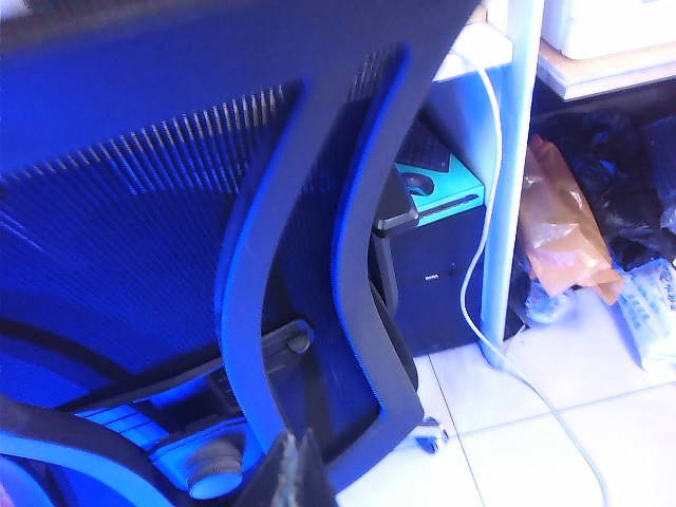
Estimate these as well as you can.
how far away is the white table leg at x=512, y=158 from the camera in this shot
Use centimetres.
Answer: 70 cm
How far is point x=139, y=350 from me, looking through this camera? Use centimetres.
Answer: 40 cm
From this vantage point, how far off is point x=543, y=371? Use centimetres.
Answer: 106 cm
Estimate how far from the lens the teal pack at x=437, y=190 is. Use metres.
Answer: 0.82 m
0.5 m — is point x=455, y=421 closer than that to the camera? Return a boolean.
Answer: false
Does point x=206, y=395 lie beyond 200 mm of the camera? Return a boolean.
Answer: true
